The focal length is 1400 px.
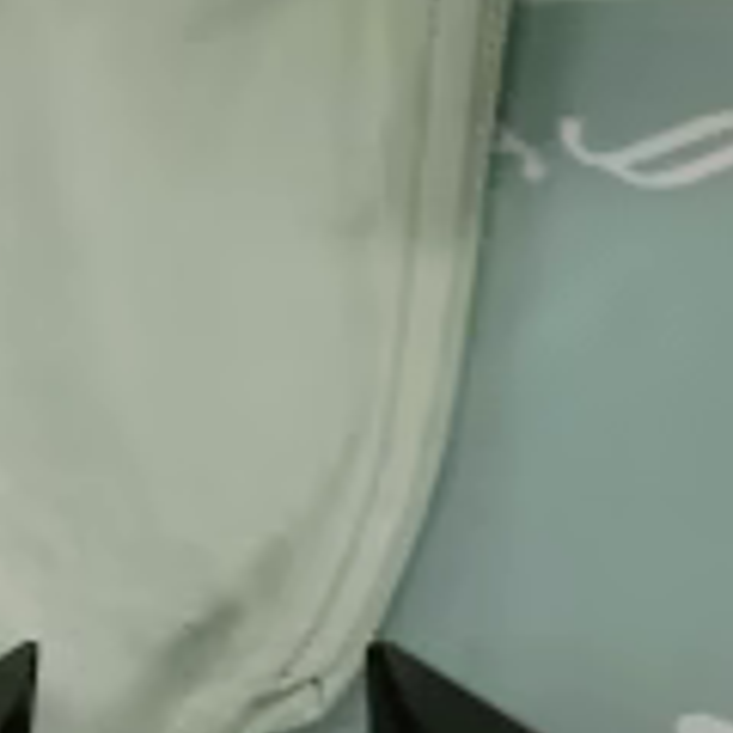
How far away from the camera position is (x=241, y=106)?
21.5 cm

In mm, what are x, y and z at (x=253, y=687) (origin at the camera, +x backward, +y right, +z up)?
(-266, -22, -62)

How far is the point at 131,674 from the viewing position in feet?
0.929

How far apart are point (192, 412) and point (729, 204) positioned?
0.331 ft

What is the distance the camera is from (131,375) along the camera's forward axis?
0.819ft

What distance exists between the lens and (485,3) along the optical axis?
0.191 meters

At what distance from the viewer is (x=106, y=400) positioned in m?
0.255

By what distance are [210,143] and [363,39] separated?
0.033m

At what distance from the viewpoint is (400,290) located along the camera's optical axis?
216 mm

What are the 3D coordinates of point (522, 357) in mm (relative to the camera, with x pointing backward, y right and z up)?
(-211, 23, 1)

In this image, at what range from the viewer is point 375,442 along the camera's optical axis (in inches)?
9.04

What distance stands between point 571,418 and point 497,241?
2.9 cm

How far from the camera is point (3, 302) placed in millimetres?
258

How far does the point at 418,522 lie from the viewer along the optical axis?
0.232m

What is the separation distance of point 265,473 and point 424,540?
0.030m

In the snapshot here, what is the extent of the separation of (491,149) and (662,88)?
0.025m

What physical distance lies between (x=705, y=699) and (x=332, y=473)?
68 millimetres

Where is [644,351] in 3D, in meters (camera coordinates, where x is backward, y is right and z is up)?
(-0.201, 0.038, 0.002)
